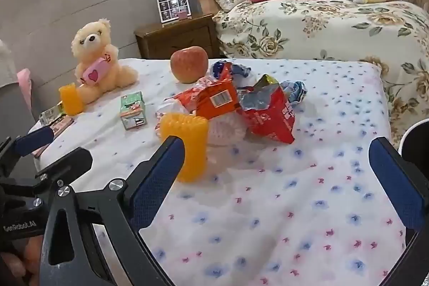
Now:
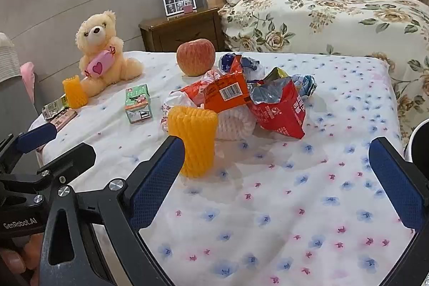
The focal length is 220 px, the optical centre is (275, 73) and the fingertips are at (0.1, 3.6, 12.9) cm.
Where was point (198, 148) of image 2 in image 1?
[189, 154]
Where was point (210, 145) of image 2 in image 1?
[201, 151]
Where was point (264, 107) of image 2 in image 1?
[253, 113]
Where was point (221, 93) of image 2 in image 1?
[212, 100]
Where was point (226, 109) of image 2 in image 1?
[217, 116]
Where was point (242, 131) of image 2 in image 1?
[234, 137]
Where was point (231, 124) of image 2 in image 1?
[222, 130]
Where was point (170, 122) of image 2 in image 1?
[162, 129]
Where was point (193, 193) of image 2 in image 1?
[186, 197]
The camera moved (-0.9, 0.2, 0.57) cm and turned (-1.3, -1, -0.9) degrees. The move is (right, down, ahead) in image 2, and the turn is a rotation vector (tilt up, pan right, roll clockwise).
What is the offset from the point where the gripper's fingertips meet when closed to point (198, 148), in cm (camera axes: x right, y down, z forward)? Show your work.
Same point in image 1: (189, 154)
Lens distortion: too large to triangulate
Estimated depth ≈ 21.8 cm
Right of the camera ≈ -8.3 cm
Down from the camera ≈ 8.0 cm
From the fingertips = (right, down, depth) - fingertips = (-8.3, 8.0, 21.8) - (0.1, 3.6, 12.9) = (-8.4, 4.4, 8.9) cm
Between the fingers? no
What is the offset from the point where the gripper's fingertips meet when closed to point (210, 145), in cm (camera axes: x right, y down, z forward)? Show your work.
Same point in image 1: (201, 151)
Lens distortion: too large to triangulate
Estimated depth ≈ 22.7 cm
Right of the camera ≈ -7.2 cm
Down from the camera ≈ 8.0 cm
From the fingertips = (right, down, depth) - fingertips = (-7.2, 8.0, 22.7) - (0.1, 3.6, 12.9) = (-7.3, 4.4, 9.8) cm
Between the fingers? no
